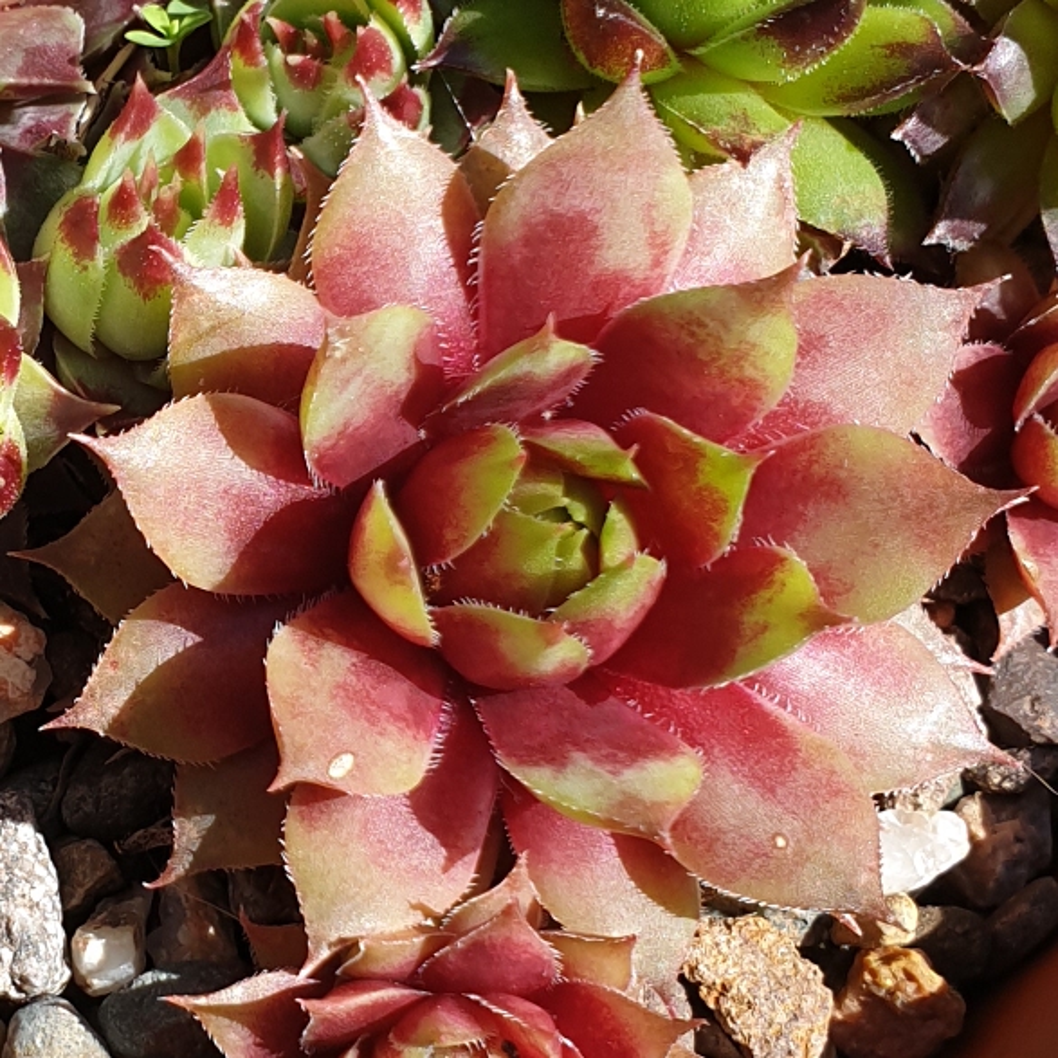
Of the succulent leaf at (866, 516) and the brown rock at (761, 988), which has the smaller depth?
The succulent leaf.
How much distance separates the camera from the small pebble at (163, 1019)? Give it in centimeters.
16.3 cm.
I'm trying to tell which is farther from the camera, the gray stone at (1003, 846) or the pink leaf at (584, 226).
The gray stone.
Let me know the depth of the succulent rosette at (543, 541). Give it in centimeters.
14.0 cm.
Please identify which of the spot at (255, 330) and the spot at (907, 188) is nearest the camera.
The spot at (255, 330).
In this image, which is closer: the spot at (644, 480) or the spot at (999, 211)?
The spot at (644, 480).
